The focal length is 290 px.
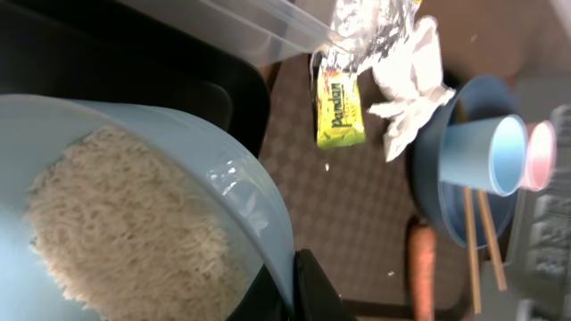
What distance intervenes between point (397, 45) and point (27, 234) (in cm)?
28.5

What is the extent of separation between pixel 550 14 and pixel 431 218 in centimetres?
50.6

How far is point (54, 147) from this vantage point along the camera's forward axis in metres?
0.099

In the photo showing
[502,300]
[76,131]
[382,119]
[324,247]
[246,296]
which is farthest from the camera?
[502,300]

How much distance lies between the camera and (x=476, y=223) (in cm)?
35.8

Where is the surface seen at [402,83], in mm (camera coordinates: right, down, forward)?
(115, -77, 288)

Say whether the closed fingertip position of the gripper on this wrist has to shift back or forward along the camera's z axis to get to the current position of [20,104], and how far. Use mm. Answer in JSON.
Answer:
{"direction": "back", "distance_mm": 18}

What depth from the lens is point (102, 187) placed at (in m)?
0.106

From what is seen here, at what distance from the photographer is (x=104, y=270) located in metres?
0.117

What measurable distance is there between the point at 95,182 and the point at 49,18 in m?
0.118

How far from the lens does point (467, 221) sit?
0.324 m

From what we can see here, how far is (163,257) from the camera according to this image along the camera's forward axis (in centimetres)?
11.4

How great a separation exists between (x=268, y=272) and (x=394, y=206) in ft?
0.913

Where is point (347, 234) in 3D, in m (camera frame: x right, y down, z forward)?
(0.059, 0.073, 0.287)

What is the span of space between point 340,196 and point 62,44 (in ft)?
0.771

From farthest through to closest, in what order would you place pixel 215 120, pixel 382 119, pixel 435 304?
1. pixel 435 304
2. pixel 382 119
3. pixel 215 120

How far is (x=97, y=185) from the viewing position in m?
0.106

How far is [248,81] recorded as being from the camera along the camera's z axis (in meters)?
0.192

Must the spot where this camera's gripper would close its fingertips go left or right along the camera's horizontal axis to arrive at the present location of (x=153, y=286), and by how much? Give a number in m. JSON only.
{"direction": "left", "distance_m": 0.054}

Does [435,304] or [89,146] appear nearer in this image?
[89,146]

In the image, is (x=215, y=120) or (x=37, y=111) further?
(x=215, y=120)

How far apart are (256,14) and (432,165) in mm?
229

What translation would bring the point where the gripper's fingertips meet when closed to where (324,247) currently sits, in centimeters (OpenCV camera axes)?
(3.5, 4.8, 17.7)

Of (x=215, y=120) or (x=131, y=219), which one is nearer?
(x=131, y=219)

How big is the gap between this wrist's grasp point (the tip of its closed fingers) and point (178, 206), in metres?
0.045

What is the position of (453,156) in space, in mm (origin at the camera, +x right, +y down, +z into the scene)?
(168, -5, 291)

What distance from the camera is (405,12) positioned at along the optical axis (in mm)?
243
